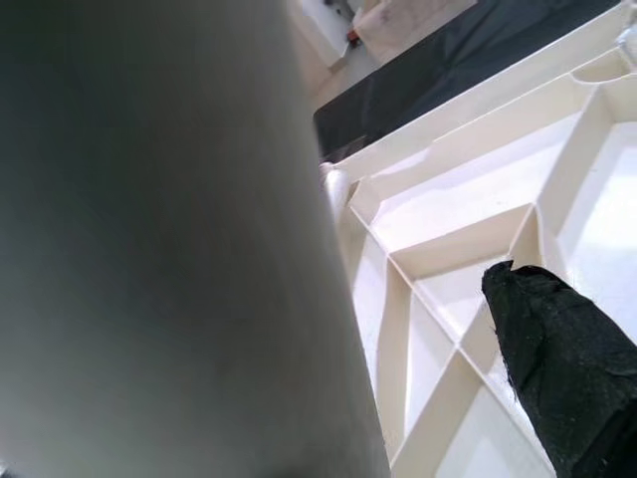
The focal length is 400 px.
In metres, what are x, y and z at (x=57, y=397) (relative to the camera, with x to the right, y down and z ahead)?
(-0.049, 0.031, 0.074)

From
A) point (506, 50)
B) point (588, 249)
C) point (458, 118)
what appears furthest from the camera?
point (506, 50)

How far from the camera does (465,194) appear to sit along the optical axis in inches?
10.76

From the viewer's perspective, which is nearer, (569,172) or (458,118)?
(569,172)

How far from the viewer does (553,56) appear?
0.24 m

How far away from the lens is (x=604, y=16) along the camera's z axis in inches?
8.40

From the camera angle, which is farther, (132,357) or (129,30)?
(132,357)

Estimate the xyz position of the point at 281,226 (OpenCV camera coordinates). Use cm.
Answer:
(-0.5, -0.1, 5.5)

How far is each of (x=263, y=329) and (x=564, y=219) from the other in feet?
0.67

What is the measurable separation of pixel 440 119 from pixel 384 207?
0.08 m

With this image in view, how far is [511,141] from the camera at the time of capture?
0.904 feet

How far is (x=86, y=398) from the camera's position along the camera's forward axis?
0.07 meters

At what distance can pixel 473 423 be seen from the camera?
0.18 m

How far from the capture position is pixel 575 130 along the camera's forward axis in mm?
215

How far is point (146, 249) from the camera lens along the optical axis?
0.224ft

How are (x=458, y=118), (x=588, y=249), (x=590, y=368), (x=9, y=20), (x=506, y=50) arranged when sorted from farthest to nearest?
(x=506, y=50) > (x=458, y=118) > (x=588, y=249) > (x=590, y=368) > (x=9, y=20)

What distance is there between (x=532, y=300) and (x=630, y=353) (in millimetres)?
18

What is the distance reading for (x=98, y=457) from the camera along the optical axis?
57 mm

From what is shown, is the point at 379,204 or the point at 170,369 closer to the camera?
the point at 170,369

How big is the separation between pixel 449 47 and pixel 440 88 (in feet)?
0.33

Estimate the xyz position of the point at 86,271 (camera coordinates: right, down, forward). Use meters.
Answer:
(-0.037, 0.006, 0.063)

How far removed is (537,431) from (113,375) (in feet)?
0.26

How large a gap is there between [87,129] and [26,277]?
0.121 feet
